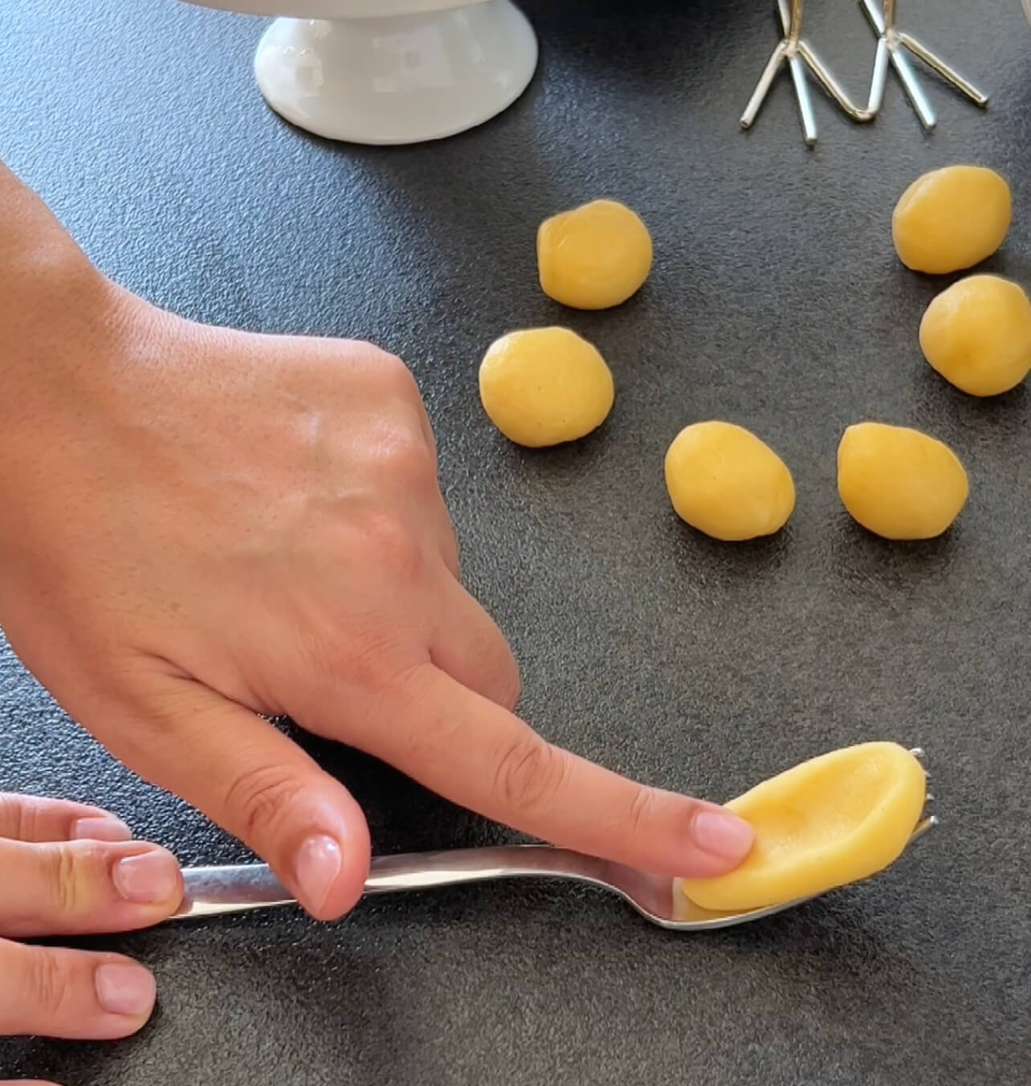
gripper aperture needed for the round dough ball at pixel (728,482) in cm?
2.4
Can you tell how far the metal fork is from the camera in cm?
35.2
